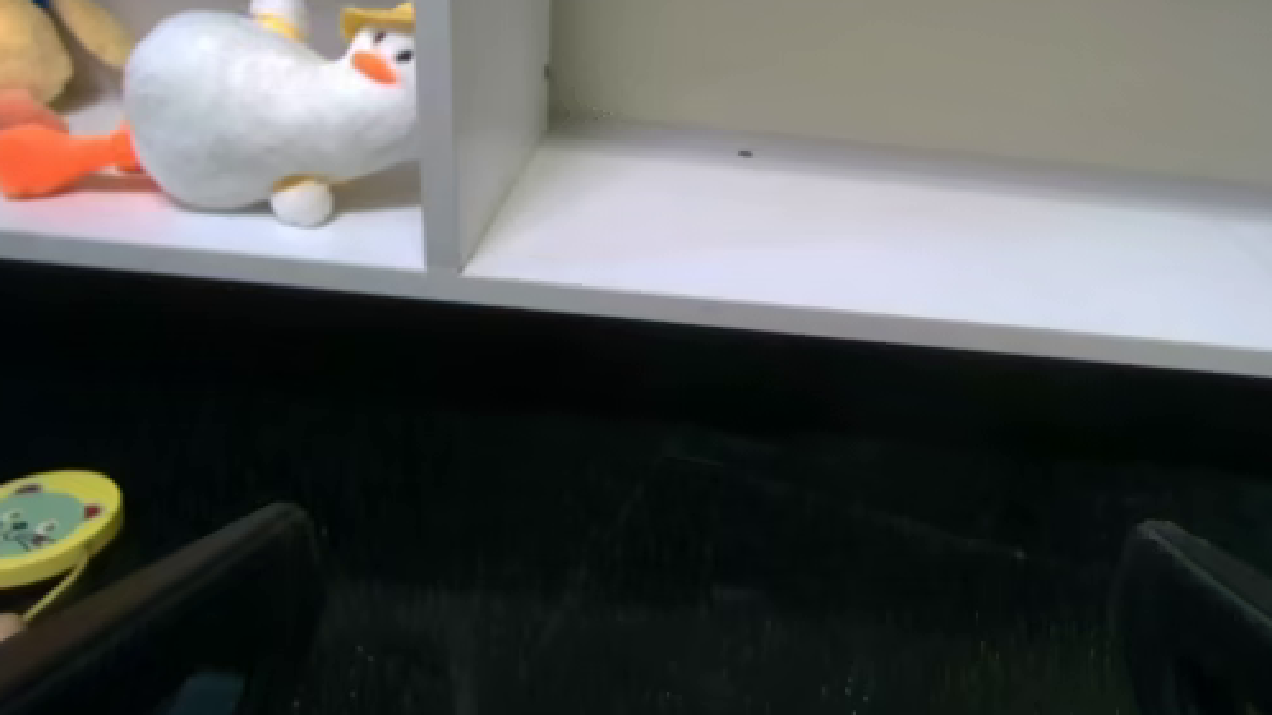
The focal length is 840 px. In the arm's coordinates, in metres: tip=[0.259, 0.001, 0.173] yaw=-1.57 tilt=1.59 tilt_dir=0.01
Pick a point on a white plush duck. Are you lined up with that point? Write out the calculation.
White plush duck: pixel (264, 105)
Going straight down, the gripper lands: below the image
Offset right in the image ~ -0.167 m
Offset up in the image ~ 0.216 m
Image right, in the arm's axes = (cos(yaw), sin(yaw)) = (cos(-1.57), sin(-1.57)) = (0.001, -1.000)
Image up, in the arm's axes = (-sin(yaw), cos(yaw)) = (1.000, 0.001)
Move = offset right * image right + offset up * image up = -0.167 * (0.001, -1.000) + 0.216 * (1.000, 0.001) = (0.216, 0.167) m
Target = tip + move = (0.259, 0.001) + (0.216, 0.167) = (0.475, 0.168) m
Distance to move = sqrt(0.216**2 + 0.167**2) = 0.273 m
Lined up (within 0.02 m)? 0.273 >= 0.02, so no
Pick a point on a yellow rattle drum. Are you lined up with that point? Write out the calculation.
Yellow rattle drum: pixel (8, 524)
Going straight down, the gripper lands: below the image
Offset right in the image ~ -0.228 m
Offset up in the image ~ 0.130 m
Image right, in the arm's axes = (cos(yaw), sin(yaw)) = (cos(-1.57), sin(-1.57)) = (0.001, -1.000)
Image up, in the arm's axes = (-sin(yaw), cos(yaw)) = (1.000, 0.001)
Move = offset right * image right + offset up * image up = -0.228 * (0.001, -1.000) + 0.130 * (1.000, 0.001) = (0.130, 0.228) m
Target = tip + move = (0.259, 0.001) + (0.130, 0.228) = (0.389, 0.229) m
Distance to move = sqrt(0.130**2 + 0.228**2) = 0.262 m
Lined up (within 0.02 m)? 0.262 >= 0.02, so no
